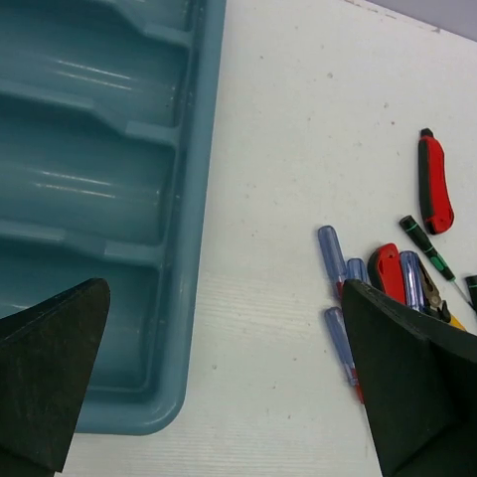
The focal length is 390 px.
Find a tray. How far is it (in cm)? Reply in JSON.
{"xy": [68, 109], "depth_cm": 32.7}
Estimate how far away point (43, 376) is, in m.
0.10
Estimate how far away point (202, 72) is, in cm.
35.5
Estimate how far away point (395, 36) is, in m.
0.58
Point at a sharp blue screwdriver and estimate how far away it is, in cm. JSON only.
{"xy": [334, 320], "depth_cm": 40.9}
